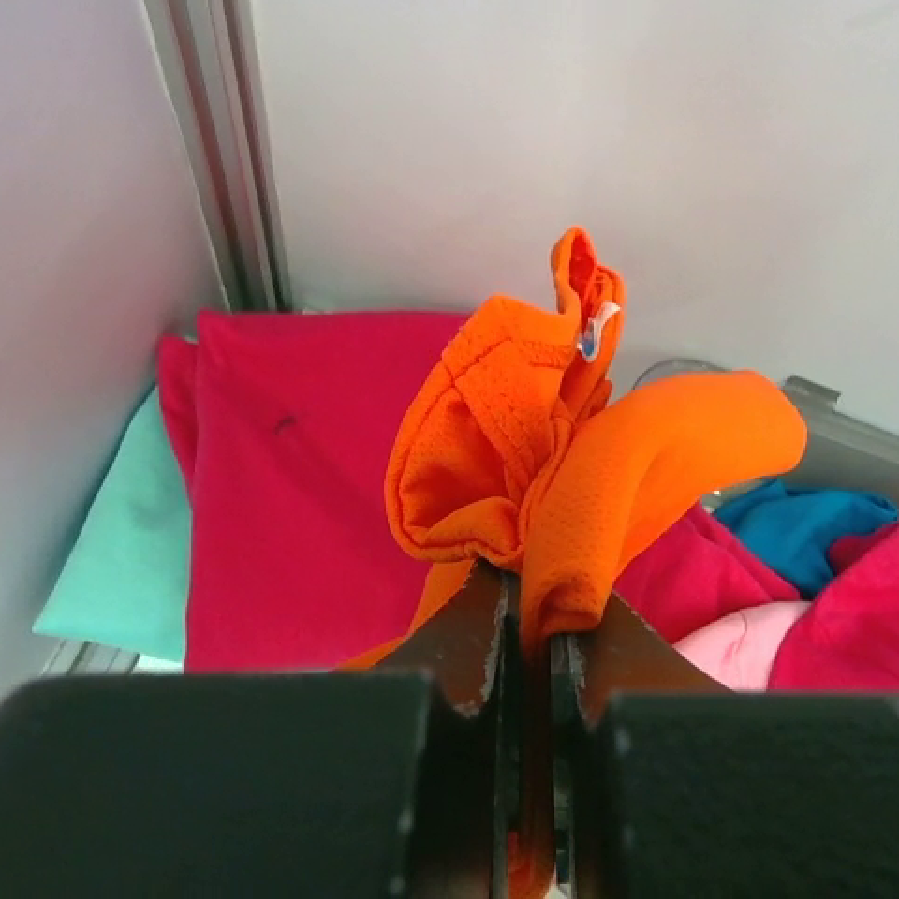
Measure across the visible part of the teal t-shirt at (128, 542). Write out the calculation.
Real size ≈ 13.7 cm
Opposite edges: (108, 645), (158, 397)
Apparent size = √((158 − 108)² + (645 − 397)²) = 253 px
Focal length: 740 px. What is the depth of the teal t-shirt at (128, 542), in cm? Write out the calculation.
Distance from the camera = focal length × real size ÷ apparent size = 740 × 13.7 ÷ 253 = 40.1 cm
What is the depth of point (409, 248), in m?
0.431
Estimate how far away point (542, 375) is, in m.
0.131
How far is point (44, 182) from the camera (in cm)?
27.8
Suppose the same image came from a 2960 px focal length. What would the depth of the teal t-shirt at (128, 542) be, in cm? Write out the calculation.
Distance from the camera = focal length × real size ÷ apparent size = 2960 × 13.7 ÷ 253 = 160.3 cm
